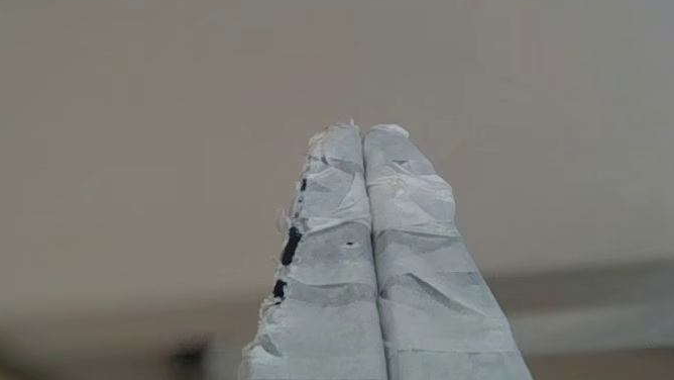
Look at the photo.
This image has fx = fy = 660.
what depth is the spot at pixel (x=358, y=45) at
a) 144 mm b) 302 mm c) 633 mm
b) 302 mm

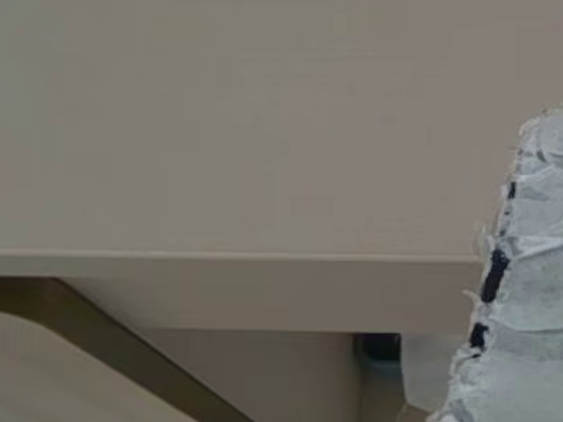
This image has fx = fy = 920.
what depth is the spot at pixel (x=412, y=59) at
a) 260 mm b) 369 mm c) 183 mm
a) 260 mm

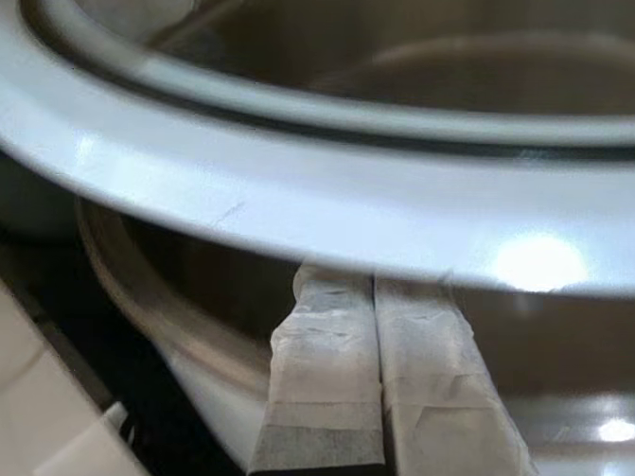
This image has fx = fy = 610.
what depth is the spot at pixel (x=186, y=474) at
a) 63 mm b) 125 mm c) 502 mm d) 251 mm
d) 251 mm

